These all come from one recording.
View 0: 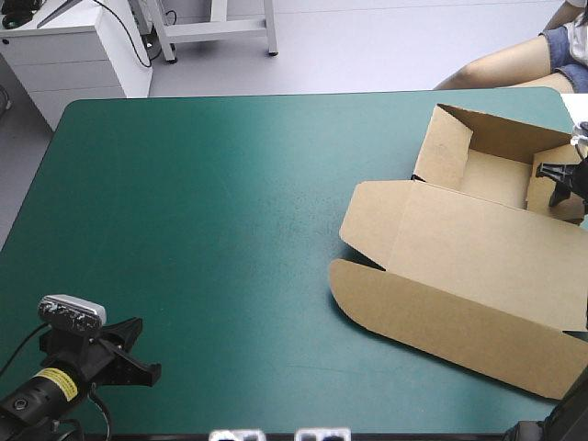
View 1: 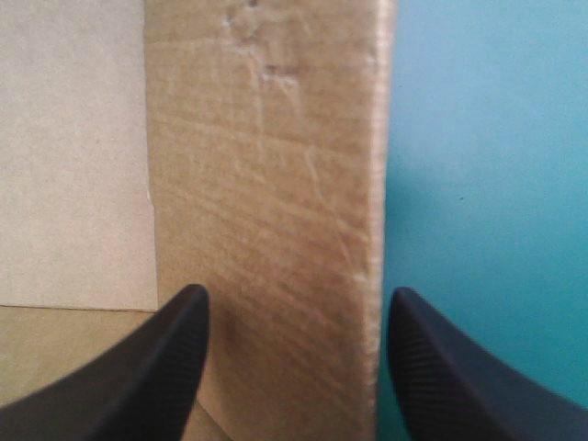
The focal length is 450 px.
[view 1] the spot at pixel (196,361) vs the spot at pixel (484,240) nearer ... the spot at pixel (196,361)
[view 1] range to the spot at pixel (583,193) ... 183 mm
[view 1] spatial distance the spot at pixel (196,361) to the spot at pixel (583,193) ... 163 mm
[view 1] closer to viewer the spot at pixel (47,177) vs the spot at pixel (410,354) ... the spot at pixel (410,354)
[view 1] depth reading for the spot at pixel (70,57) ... 189 mm
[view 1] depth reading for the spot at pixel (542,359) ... 198 mm
